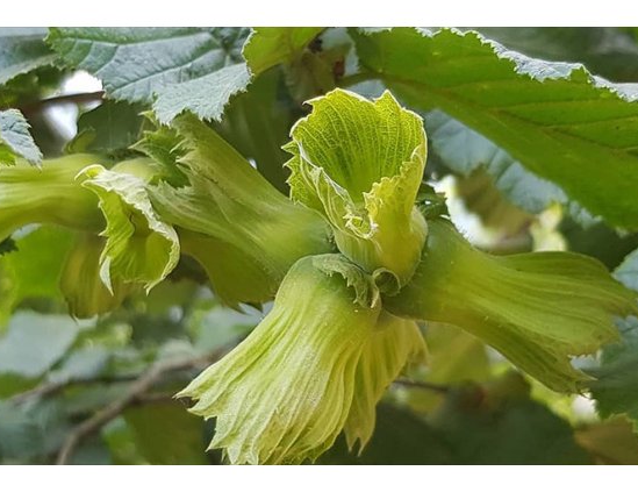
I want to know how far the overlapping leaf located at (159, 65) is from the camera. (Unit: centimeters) Its depth is about 35.2 cm.
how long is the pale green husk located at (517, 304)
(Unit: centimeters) It measures roughly 4.3 cm.
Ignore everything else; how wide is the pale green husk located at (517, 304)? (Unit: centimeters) Best guess: 2.1 cm.
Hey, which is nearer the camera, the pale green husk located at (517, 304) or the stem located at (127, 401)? The closer one is the pale green husk.
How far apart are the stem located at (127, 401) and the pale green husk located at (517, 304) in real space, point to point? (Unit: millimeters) roughly 265 mm
